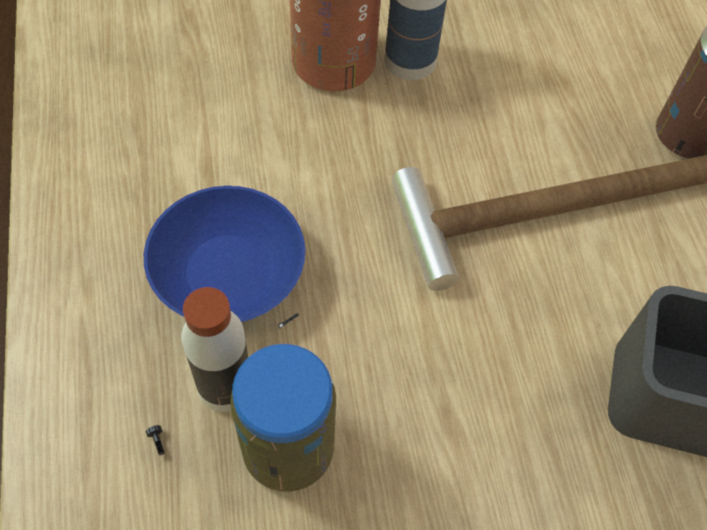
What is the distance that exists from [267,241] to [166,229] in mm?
84

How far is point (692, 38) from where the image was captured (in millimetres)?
892

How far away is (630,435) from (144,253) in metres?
0.407

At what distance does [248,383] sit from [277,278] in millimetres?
178

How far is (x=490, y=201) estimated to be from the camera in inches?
29.76

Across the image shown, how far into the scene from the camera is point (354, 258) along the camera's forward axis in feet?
2.465

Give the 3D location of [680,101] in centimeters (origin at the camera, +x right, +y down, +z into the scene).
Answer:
(28.7, -14.4, 77.4)

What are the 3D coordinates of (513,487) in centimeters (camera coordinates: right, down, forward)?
(12.0, 16.6, 65.8)

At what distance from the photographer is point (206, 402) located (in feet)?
2.204

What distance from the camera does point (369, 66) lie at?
2.726ft

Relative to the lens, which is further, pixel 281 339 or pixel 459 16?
pixel 459 16

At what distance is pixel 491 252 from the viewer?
0.759 meters

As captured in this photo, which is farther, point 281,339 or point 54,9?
point 54,9

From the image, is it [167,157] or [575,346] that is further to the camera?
[167,157]

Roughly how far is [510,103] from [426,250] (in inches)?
7.95

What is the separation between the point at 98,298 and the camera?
724mm

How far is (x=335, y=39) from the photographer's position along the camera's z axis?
2.541ft
